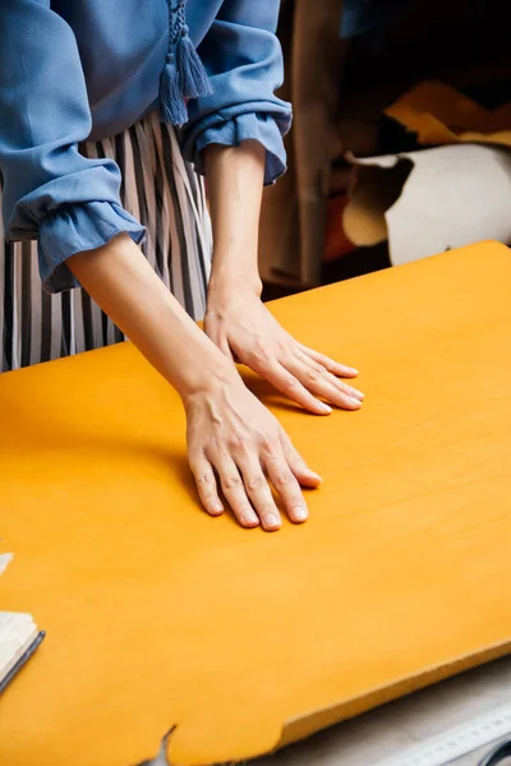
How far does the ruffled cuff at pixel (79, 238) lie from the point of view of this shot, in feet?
5.2ft
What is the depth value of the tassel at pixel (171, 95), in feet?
5.7ft
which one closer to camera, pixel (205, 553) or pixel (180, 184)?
pixel (205, 553)
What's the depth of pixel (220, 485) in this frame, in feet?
5.2ft
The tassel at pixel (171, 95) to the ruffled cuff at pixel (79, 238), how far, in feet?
0.8ft
